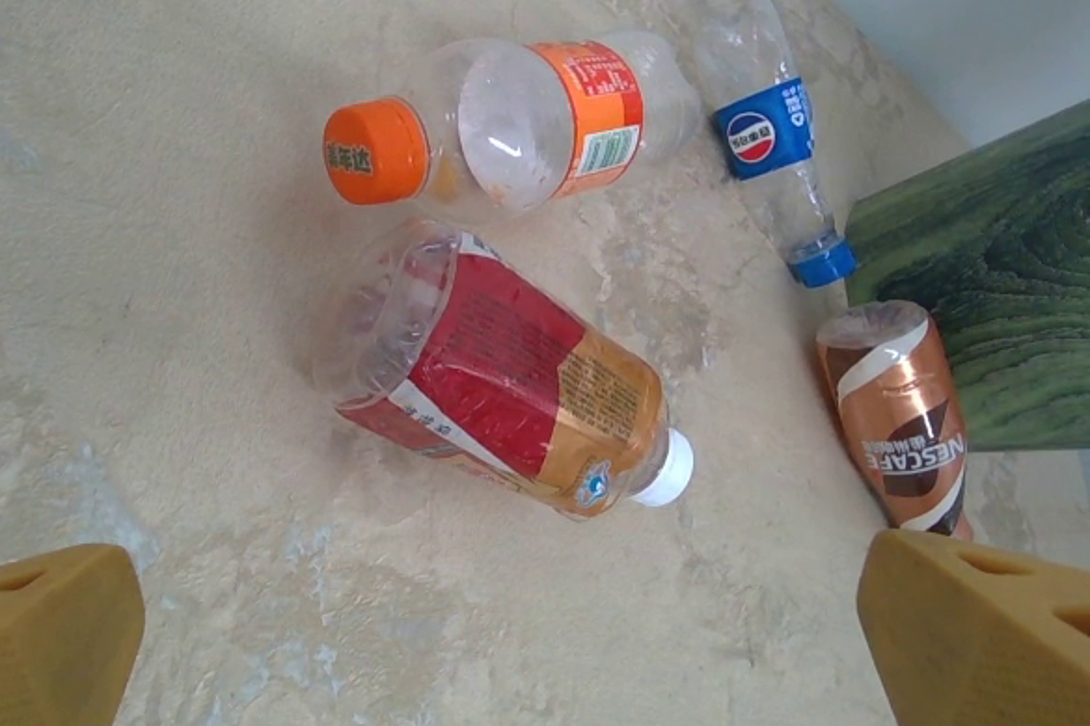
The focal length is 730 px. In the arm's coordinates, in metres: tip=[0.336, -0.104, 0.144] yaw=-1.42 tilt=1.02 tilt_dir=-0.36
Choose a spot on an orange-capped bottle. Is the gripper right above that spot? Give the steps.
Orange-capped bottle: at (513, 123)
Where the gripper would land: (183, 581)
Gap right in the image ≈ 0.062 m
Gap up in the image ≈ 0.136 m
Image right, in the arm's axes = (cos(yaw), sin(yaw)) = (cos(-1.42), sin(-1.42)) = (0.150, -0.989)
Image up, in the arm's axes = (-sin(yaw), cos(yaw)) = (0.989, 0.150)
Move = gap right * image right + gap up * image up = 0.062 * (0.150, -0.989) + 0.136 * (0.989, 0.150) = (0.144, -0.041) m
Goal = tip + move = (0.336, -0.104) + (0.144, -0.041) = (0.480, -0.145) m
Distance to move = sqrt(0.144^2 + (-0.041)^2) = 0.150 m
Lined up (within 0.02 m)? 0.150 >= 0.02, so no
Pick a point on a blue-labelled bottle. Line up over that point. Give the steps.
Blue-labelled bottle: at (770, 142)
Where the gripper would land: (183, 581)
Gap right in the image ≈ 0.251 m
Gap up in the image ≈ 0.219 m
Image right, in the arm's axes = (cos(yaw), sin(yaw)) = (cos(-1.42), sin(-1.42)) = (0.150, -0.989)
Image up, in the arm's axes = (-sin(yaw), cos(yaw)) = (0.989, 0.150)
Move = gap right * image right + gap up * image up = 0.251 * (0.150, -0.989) + 0.219 * (0.989, 0.150) = (0.254, -0.215) m
Goal = tip + move = (0.336, -0.104) + (0.254, -0.215) = (0.590, -0.319) m
Distance to move = sqrt(0.254^2 + (-0.215)^2) = 0.333 m
Lined up before moving (within 0.02 m)? 0.333 >= 0.02, so no
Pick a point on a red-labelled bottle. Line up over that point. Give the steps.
Red-labelled bottle: at (504, 384)
Where the gripper would land: (183, 581)
Gap right in the image ≈ 0.057 m
Gap up in the image ≈ 0.050 m
Image right, in the arm's axes = (cos(yaw), sin(yaw)) = (cos(-1.42), sin(-1.42)) = (0.150, -0.989)
Image up, in the arm's axes = (-sin(yaw), cos(yaw)) = (0.989, 0.150)
Move = gap right * image right + gap up * image up = 0.057 * (0.150, -0.989) + 0.050 * (0.989, 0.150) = (0.058, -0.049) m
Goal = tip + move = (0.336, -0.104) + (0.058, -0.049) = (0.394, -0.153) m
Distance to move = sqrt(0.058^2 + (-0.049)^2) = 0.076 m
Lined up before moving (within 0.02 m)? 0.076 >= 0.02, so no
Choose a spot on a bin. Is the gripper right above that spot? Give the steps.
Bin: at (997, 300)
Where the gripper would land: (183, 581)
Gap right in the image ≈ 0.382 m
Gap up in the image ≈ 0.148 m
Image right, in the arm's axes = (cos(yaw), sin(yaw)) = (cos(-1.42), sin(-1.42)) = (0.150, -0.989)
Image up, in the arm's axes = (-sin(yaw), cos(yaw)) = (0.989, 0.150)
Move = gap right * image right + gap up * image up = 0.382 * (0.150, -0.989) + 0.148 * (0.989, 0.150) = (0.204, -0.356) m
Goal = tip + move = (0.336, -0.104) + (0.204, -0.356) = (0.540, -0.460) m
Distance to move = sqrt(0.204^2 + (-0.356)^2) = 0.410 m
Lined up (within 0.02 m)? 0.410 >= 0.02, so no
